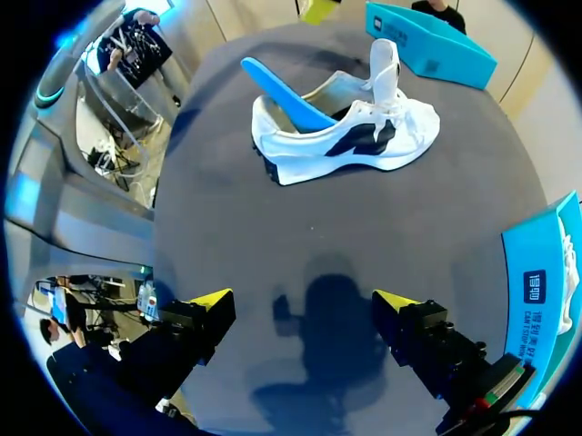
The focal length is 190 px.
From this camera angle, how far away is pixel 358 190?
0.843 feet

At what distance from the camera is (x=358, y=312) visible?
21.7cm

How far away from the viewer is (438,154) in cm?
25.1

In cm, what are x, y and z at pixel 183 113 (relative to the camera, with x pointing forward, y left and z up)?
(38.0, 32.6, 30.1)

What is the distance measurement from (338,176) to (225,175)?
18.4 cm

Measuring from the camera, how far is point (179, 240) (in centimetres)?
28.0

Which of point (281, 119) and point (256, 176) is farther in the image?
point (256, 176)

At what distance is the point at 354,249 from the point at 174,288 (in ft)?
0.981

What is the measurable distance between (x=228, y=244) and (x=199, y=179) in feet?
0.465

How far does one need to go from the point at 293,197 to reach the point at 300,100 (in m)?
0.137

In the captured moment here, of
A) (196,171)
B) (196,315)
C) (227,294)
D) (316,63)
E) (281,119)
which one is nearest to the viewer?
(196,315)

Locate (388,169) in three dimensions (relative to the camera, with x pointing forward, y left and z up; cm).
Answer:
(25.2, -12.5, 7.9)

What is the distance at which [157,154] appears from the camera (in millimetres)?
1441

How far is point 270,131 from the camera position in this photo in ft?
0.612

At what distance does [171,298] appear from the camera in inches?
10.10

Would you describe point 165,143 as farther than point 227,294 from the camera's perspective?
Yes

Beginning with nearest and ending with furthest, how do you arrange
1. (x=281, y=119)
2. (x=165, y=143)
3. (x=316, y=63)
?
(x=281, y=119)
(x=316, y=63)
(x=165, y=143)

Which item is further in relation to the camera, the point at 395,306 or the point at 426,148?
the point at 426,148

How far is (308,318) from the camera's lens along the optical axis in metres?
0.225

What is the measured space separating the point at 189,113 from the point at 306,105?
1.307ft

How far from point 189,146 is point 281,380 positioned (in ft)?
1.515

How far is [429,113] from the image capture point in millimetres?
210

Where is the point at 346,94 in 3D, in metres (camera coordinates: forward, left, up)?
(0.203, -0.055, 0.168)
